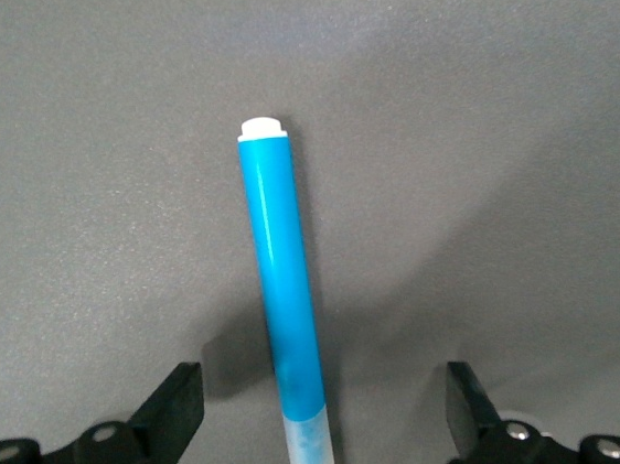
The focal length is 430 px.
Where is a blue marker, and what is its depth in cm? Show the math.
Position in the image: (264, 143)
Edge pixels: (265, 308), (310, 301)
Size in pixels = √((310 - 265)² + (308 - 301)²) = 46 px
Real size ≈ 1.4 cm
Depth = focal length · real size / size in pixels = 430 · 1.4 / 46 = 13.1 cm
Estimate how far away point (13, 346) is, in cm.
14.7
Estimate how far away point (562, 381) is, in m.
0.15
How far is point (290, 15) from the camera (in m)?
0.13
